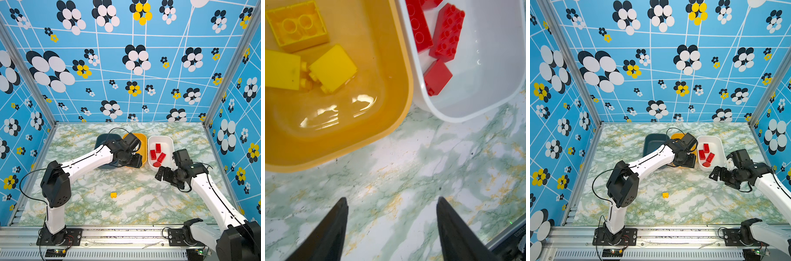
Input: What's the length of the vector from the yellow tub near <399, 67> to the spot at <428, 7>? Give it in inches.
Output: 4.6
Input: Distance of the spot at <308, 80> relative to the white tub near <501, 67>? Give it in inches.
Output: 10.4
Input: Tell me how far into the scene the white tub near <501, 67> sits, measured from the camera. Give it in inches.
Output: 8.6
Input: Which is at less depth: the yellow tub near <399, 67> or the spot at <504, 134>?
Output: yellow tub near <399, 67>
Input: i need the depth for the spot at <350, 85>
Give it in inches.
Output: 7.2
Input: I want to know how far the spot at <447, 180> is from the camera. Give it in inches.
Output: 10.2
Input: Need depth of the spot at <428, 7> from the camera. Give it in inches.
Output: 7.7
